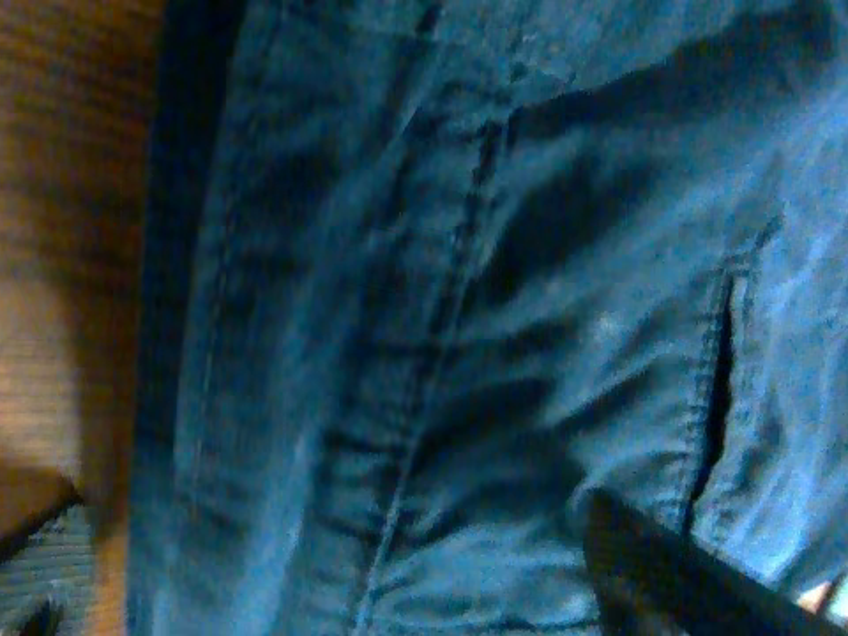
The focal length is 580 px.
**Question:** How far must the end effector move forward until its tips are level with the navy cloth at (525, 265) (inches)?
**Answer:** approx. 1.1 in

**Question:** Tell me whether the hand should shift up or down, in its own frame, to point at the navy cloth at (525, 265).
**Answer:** up

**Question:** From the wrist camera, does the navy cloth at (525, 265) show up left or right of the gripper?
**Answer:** right

